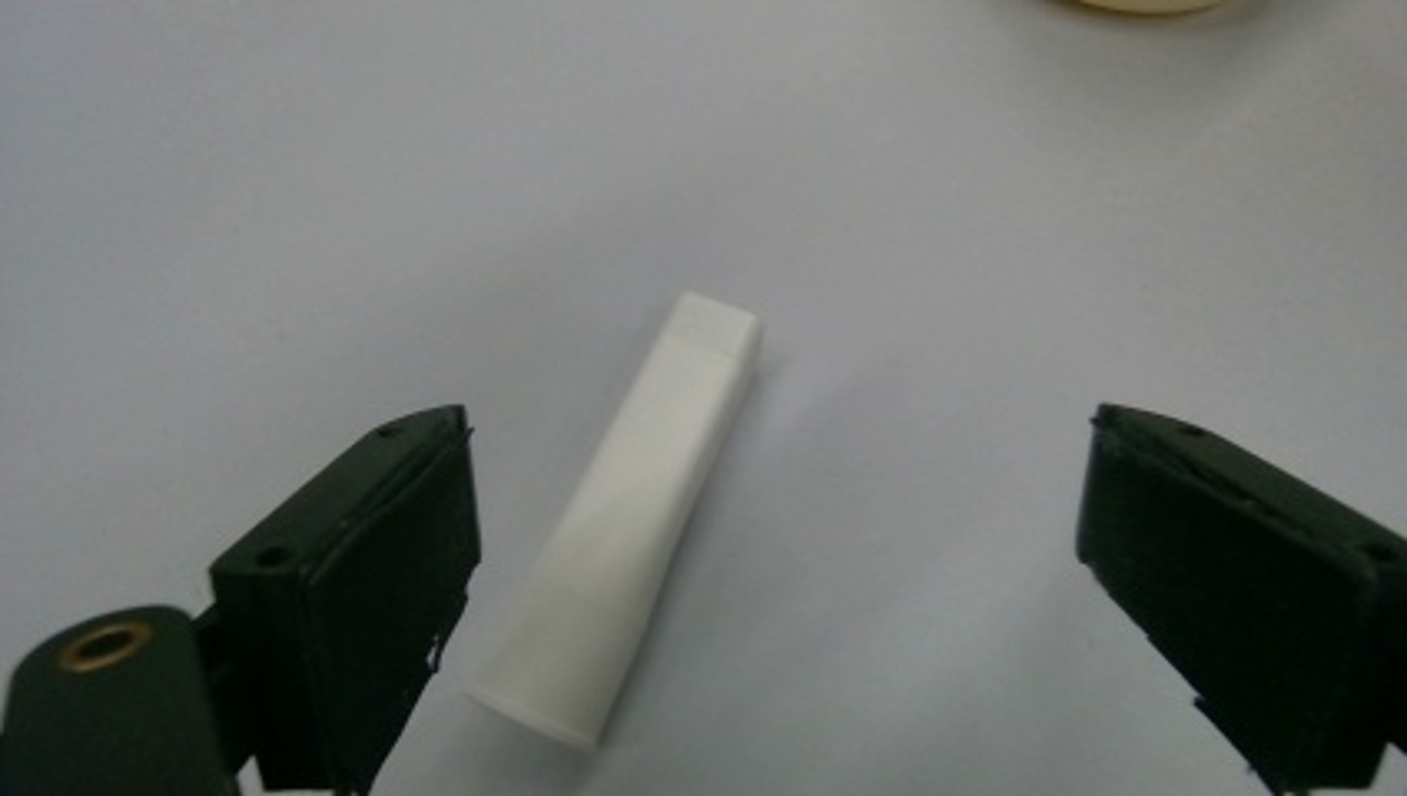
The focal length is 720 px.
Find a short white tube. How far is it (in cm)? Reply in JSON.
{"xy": [625, 529], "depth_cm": 13.1}
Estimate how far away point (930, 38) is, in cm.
22.1
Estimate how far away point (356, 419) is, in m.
0.17
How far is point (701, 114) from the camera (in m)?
0.21
